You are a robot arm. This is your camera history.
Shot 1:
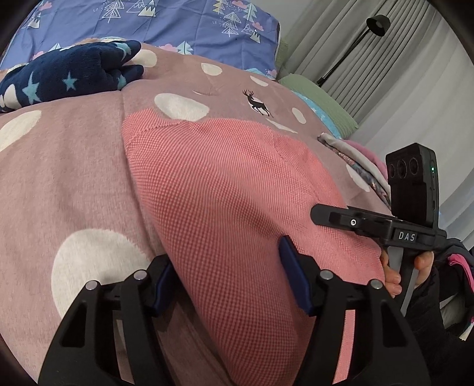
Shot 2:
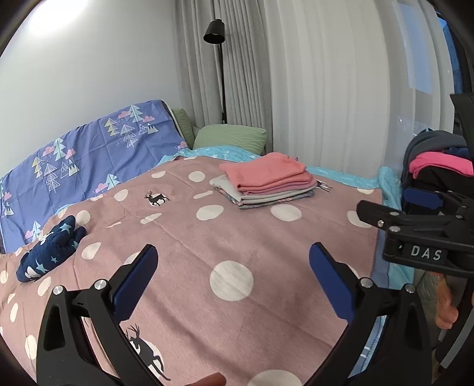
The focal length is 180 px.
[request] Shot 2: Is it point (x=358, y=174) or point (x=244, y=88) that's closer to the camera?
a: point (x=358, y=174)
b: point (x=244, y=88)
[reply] a
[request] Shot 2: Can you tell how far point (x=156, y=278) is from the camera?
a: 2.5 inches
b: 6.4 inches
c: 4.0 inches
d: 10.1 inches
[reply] d
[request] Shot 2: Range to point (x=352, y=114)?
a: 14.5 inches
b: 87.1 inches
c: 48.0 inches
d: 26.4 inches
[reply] d
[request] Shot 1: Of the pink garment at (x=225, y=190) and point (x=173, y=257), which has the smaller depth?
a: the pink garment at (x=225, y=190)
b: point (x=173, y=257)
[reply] b
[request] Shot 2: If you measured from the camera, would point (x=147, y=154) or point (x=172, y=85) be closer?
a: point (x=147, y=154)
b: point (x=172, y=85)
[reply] a
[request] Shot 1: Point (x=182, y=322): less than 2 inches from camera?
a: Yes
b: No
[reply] b
